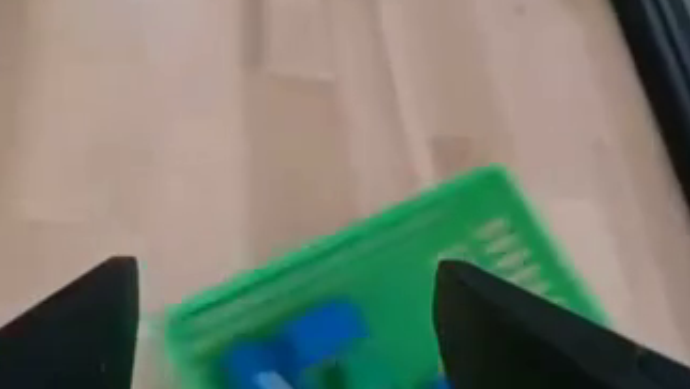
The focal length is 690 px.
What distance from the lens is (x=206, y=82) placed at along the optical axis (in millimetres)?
308

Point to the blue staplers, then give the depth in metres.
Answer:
(293, 383), 0.244 metres

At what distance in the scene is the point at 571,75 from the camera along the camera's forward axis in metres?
0.402

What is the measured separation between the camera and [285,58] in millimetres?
331

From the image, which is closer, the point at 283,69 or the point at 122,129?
the point at 122,129

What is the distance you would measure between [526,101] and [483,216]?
119mm

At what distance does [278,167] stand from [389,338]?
8.6 cm

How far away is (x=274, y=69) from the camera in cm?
32.6

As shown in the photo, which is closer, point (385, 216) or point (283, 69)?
point (385, 216)

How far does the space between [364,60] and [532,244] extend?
12.9 centimetres

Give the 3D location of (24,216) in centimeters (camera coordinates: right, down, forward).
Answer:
(-12.3, 0.9, 25.1)

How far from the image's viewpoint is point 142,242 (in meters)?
0.266

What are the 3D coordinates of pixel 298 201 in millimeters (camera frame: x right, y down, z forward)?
(-21, 3, 302)

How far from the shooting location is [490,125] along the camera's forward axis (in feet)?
1.192

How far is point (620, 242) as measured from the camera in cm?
36.3

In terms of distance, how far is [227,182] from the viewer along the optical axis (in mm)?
291

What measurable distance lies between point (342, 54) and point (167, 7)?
0.089m

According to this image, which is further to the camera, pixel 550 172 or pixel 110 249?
pixel 550 172
